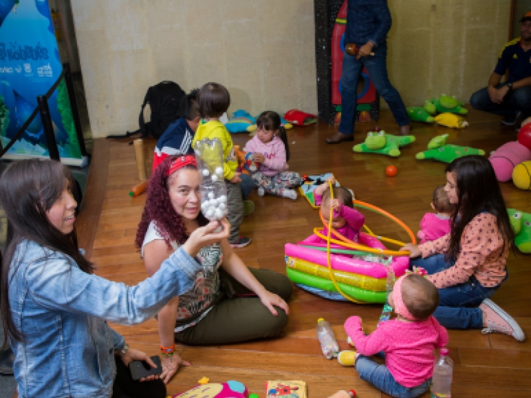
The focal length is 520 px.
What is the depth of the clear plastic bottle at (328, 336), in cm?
256.1
